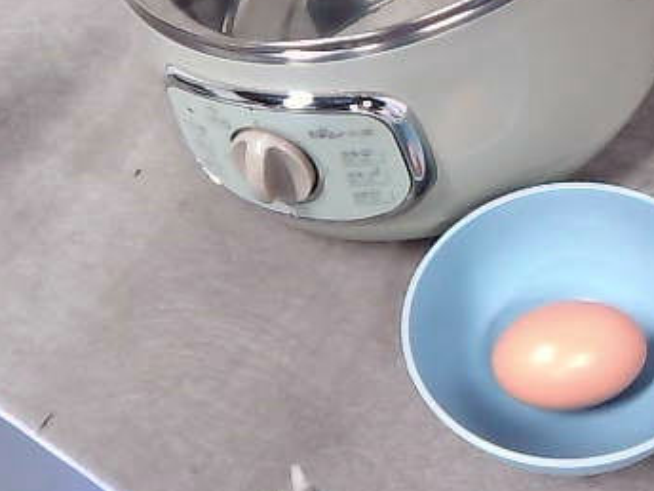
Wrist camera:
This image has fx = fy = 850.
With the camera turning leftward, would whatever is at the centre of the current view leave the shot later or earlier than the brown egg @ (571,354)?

Later.

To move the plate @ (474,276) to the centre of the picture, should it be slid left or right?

Left.

